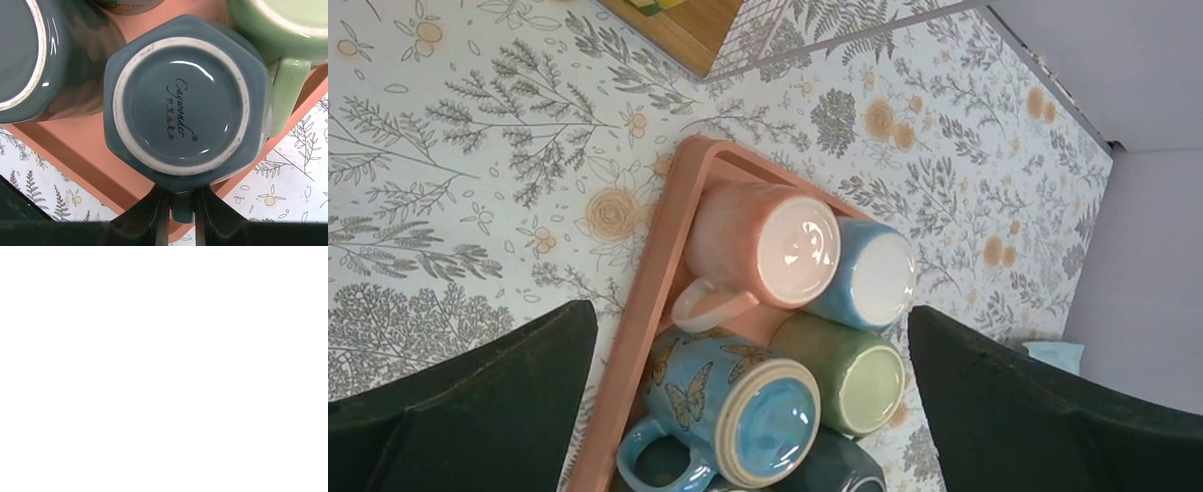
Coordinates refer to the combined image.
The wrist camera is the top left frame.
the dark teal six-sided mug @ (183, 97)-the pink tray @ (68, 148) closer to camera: The dark teal six-sided mug
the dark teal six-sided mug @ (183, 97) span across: 0.06m
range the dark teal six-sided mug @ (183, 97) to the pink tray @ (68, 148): 0.17m
